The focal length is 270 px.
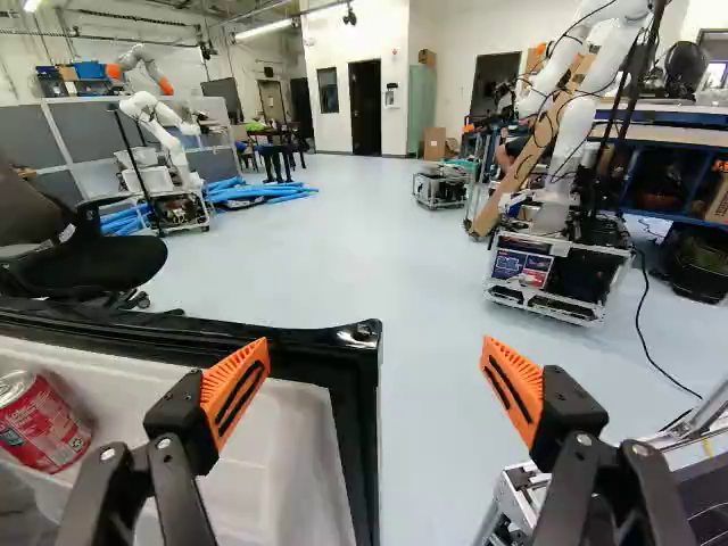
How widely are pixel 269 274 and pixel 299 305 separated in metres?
0.493

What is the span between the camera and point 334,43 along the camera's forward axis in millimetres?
6551

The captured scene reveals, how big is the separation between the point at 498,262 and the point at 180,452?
152.0cm

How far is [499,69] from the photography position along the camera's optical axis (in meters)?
5.894

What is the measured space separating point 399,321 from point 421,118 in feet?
22.773

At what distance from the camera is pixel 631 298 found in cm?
158.0

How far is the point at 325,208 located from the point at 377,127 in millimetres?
4865

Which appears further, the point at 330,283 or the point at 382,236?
the point at 382,236

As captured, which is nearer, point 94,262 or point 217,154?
point 94,262

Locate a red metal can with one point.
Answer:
(42,423)

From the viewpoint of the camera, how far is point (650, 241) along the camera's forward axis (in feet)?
7.420

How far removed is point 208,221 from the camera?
273.2cm

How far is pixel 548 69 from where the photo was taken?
1.147 metres

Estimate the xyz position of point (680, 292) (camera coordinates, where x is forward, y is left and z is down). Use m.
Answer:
(1.619, -1.876, 0.052)

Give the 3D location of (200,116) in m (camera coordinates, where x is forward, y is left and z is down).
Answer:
(2.482, 1.614, -1.553)

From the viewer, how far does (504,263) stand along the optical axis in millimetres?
1415

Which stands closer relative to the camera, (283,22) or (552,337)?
(552,337)

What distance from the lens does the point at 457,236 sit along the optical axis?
8.123 feet
